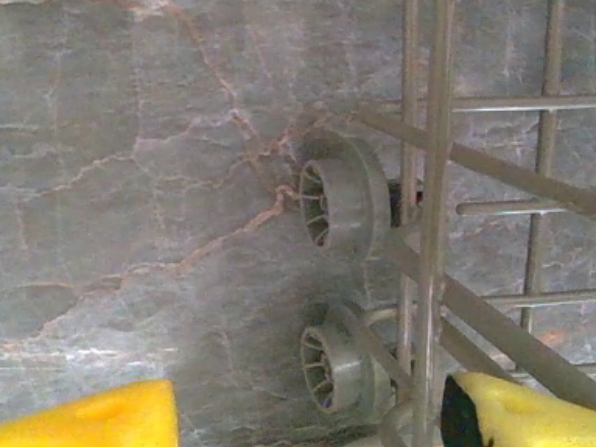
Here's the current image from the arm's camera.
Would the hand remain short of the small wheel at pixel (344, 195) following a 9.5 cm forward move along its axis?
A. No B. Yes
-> A
